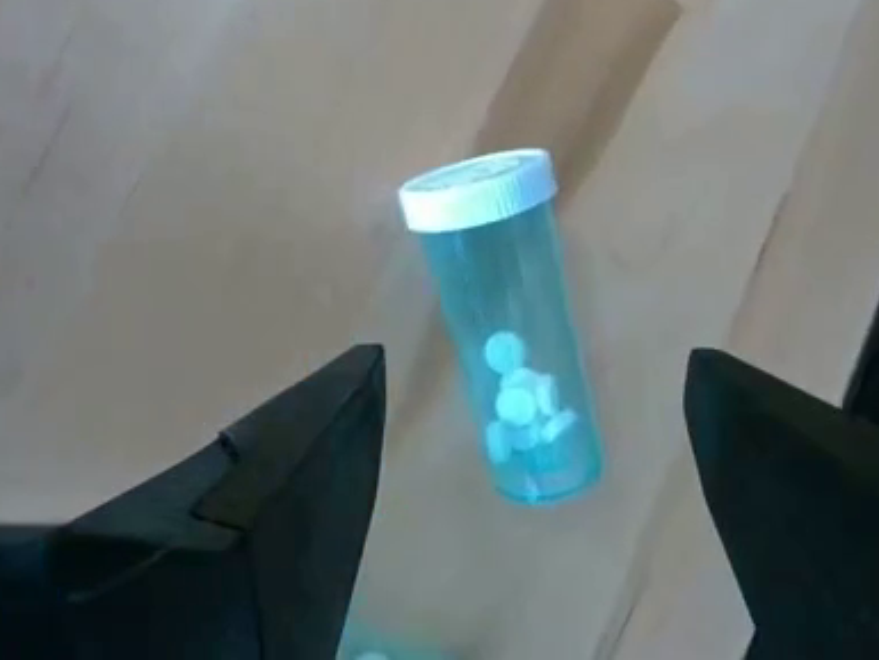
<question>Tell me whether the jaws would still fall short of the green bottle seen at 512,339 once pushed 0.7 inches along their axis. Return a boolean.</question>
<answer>true</answer>
